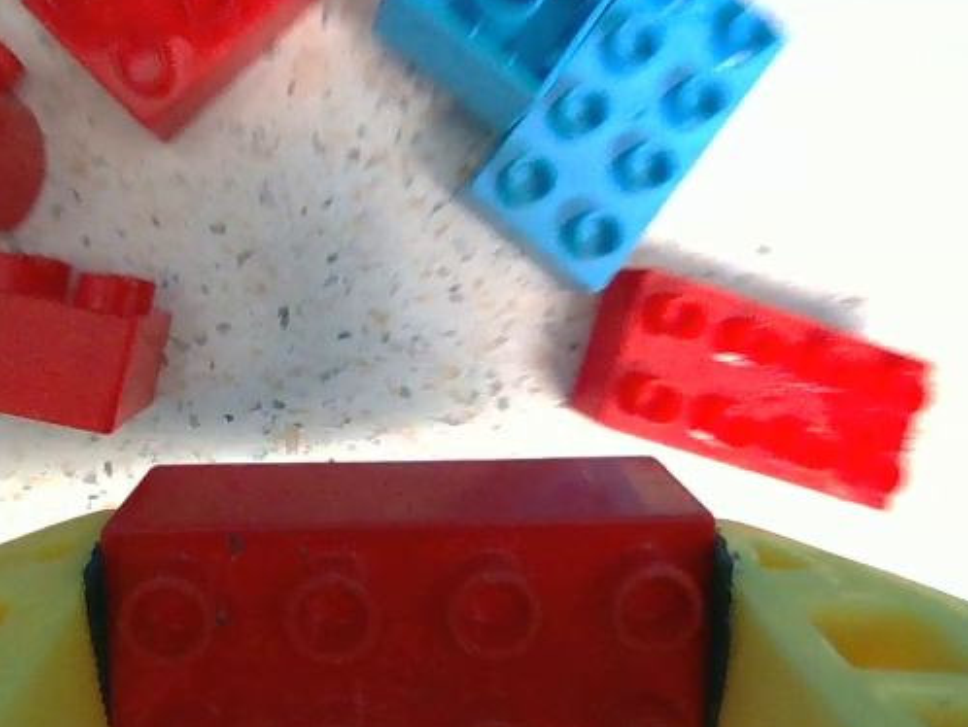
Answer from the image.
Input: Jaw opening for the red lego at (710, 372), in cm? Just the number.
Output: 3.1
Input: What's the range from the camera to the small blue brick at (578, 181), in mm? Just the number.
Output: 139
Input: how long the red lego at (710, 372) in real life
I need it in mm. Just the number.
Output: 63
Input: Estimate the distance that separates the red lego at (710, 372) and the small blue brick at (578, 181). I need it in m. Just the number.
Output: 0.044
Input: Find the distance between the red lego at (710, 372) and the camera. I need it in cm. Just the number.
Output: 14.3
